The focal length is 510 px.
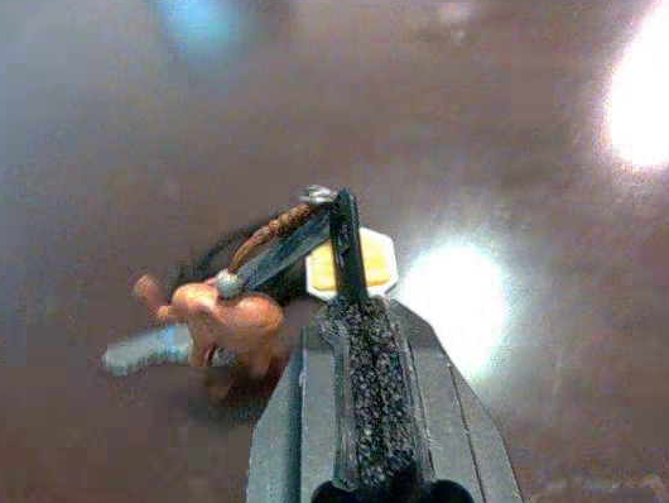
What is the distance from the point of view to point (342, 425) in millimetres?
73

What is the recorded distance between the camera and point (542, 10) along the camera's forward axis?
0.759 ft

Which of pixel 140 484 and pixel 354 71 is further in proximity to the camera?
pixel 354 71

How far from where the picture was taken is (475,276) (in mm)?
140

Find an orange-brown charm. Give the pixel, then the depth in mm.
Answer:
[224, 319], 126 mm

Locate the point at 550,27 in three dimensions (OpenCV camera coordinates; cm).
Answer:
(9.0, -9.4, 22.0)

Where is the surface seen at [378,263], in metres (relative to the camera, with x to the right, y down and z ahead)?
(0.011, 0.003, 0.127)

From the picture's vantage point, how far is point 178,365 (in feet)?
0.434

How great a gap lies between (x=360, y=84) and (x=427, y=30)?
4.8cm

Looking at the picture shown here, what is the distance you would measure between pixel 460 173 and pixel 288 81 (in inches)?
3.85

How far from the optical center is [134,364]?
0.135 meters

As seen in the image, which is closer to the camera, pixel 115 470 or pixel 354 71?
pixel 115 470

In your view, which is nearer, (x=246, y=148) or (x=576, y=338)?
(x=576, y=338)

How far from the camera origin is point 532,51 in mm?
211

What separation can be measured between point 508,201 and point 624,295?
0.138 feet

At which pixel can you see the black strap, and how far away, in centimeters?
(338,230), 11.6 centimeters

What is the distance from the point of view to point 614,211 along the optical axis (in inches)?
5.83

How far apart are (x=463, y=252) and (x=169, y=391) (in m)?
0.088

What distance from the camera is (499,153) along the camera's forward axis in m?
0.172
